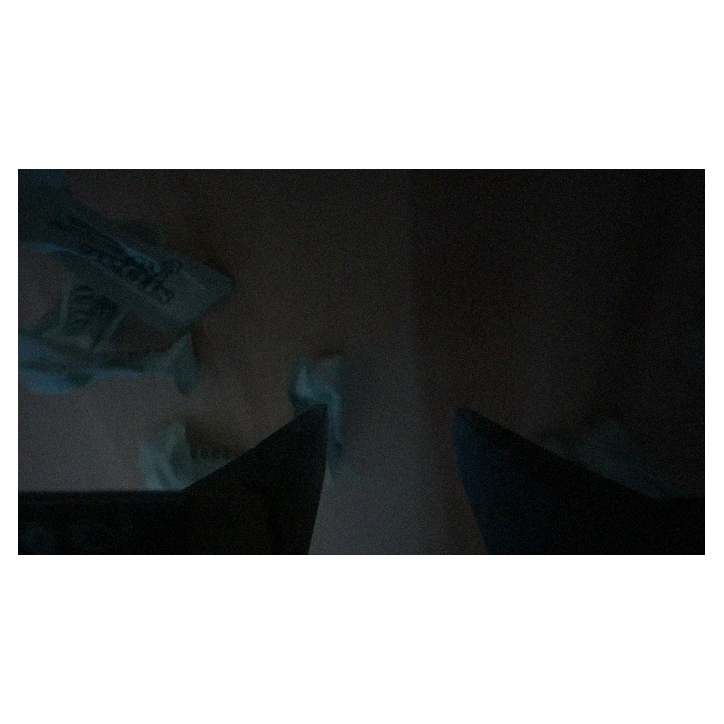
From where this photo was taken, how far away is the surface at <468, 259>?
about 11.8 cm
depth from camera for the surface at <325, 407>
about 11.6 cm
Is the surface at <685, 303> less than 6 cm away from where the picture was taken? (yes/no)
no
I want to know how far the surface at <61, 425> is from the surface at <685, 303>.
about 25.0 cm
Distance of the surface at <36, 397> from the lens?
about 14.2 cm
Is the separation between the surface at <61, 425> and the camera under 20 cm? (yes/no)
yes
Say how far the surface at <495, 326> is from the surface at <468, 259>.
about 2.7 cm
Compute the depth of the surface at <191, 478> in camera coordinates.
about 14.0 cm
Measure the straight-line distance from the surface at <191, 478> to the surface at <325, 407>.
about 7.0 cm
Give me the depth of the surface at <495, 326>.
about 12.8 cm
